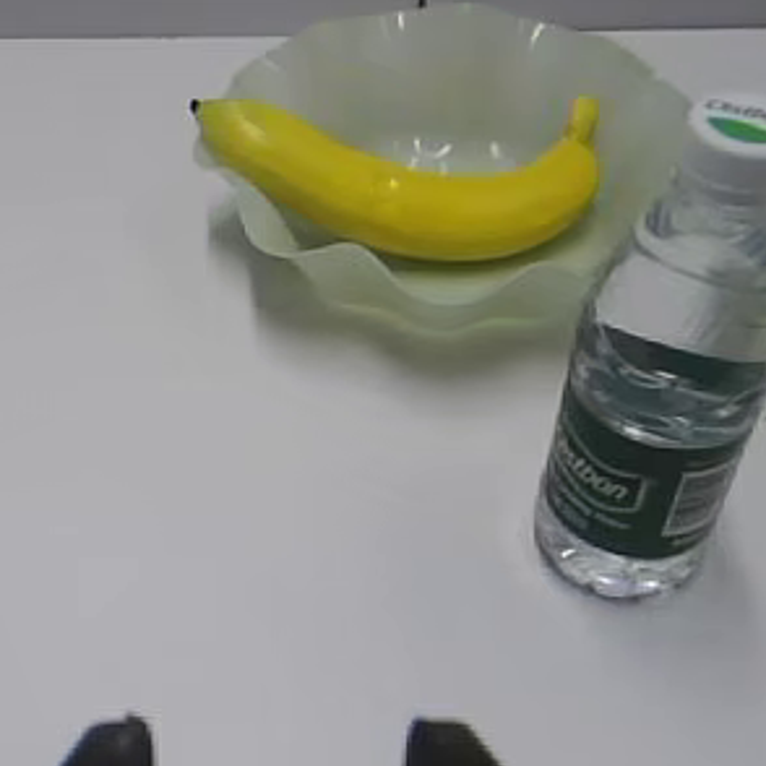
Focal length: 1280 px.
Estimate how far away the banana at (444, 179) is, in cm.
56.1
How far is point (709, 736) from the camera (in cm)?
40.4
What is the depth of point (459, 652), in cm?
42.5
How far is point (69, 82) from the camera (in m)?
0.68
